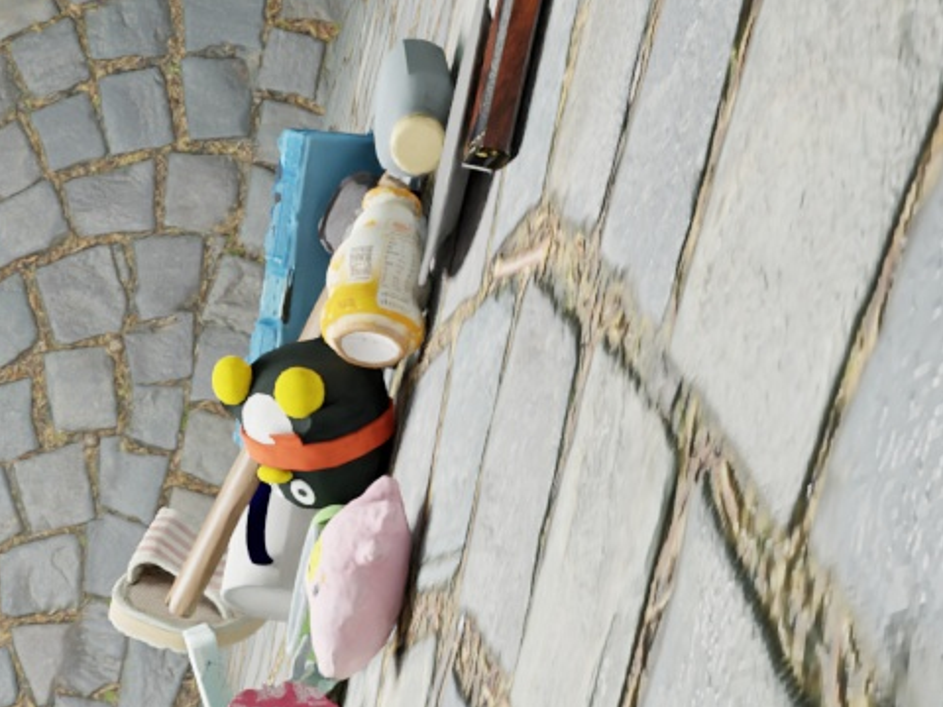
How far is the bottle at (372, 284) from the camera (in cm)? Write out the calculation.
Opposite edges: (387, 175), (384, 369)
True size ≈ 11.6 cm
Apparent size = sqrt((387 - 384)^2 + (369 - 175)^2) = 194 px
Focal length ≈ 1800 px
Depth = focal length * true size / apparent size = 1800 * 11.6 / 194 = 107.6 cm
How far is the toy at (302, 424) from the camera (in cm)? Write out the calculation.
Opposite edges: (218, 400), (392, 400)
True size ≈ 10.7 cm
Apparent size = 392 - 218 = 174 px
Depth = focal length * true size / apparent size = 1800 * 10.7 / 174 = 110.7 cm
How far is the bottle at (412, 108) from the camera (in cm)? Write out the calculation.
Opposite edges: (423, 39), (400, 178)
True size ≈ 9.1 cm
Apparent size = sqrt((423 - 400)^2 + (178 - 39)^2) = 141 px
Depth = focal length * true size / apparent size = 1800 * 9.1 / 141 = 116.2 cm
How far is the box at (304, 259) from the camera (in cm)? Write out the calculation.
Opposite edges: (319, 129), (286, 344)
True size ≈ 15.6 cm
Apparent size = sqrt((319 - 286)^2 + (344 - 129)^2) = 218 px
Depth = focal length * true size / apparent size = 1800 * 15.6 / 218 = 128.8 cm
